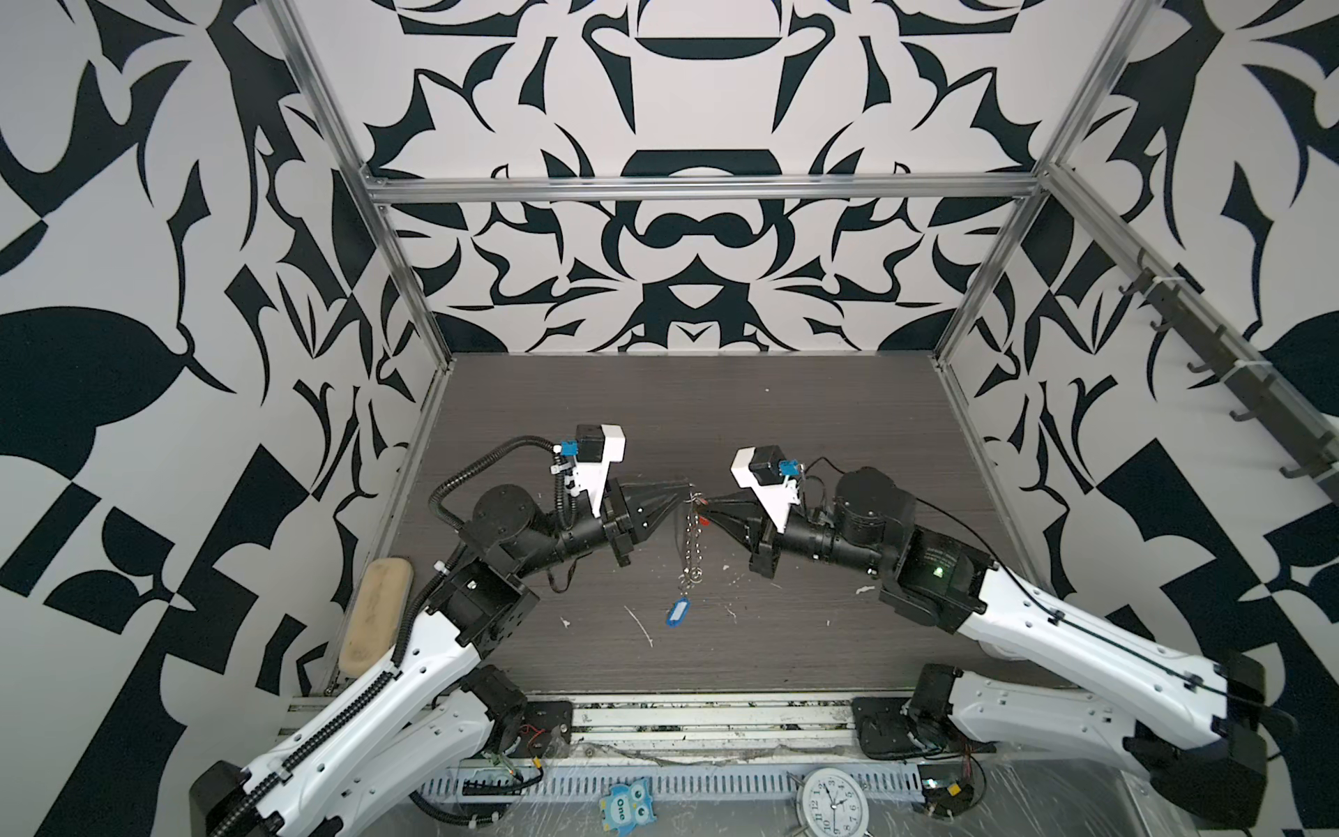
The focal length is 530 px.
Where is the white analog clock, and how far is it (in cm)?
(831, 802), 66.7 cm
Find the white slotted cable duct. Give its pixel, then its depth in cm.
(546, 784), 71.2 cm
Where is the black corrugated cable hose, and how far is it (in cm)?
(462, 474), 42.8 cm
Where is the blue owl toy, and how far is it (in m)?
(625, 808), 0.676 m
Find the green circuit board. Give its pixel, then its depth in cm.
(948, 787), 71.2 cm
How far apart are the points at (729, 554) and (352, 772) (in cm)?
60.6
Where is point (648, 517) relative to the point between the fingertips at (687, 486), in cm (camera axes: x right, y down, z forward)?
-4.5, 3.5, -0.1
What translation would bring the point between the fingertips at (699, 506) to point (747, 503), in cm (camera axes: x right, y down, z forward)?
5.1, -1.2, -4.6
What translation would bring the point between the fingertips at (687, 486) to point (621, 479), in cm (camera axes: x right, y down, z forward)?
-7.4, -1.0, -1.5
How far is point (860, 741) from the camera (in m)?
0.74
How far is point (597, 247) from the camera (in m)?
1.07
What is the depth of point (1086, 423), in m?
0.85
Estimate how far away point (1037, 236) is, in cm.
98.6
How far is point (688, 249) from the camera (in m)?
1.07
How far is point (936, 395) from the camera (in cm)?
120.5
